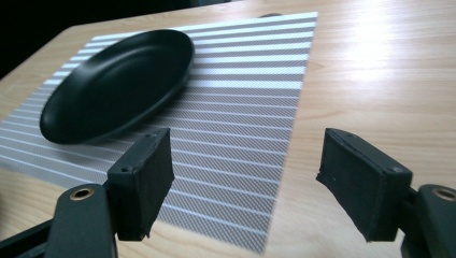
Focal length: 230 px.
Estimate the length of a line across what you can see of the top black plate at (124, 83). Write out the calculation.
Real span ≈ 20.9 cm
Opposite edges: (42, 133), (191, 43)
Span in the image = √((191 - 42)² + (133 - 43)²) = 174 px
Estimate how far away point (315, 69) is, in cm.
24.0
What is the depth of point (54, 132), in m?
0.28
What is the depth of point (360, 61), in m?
0.23
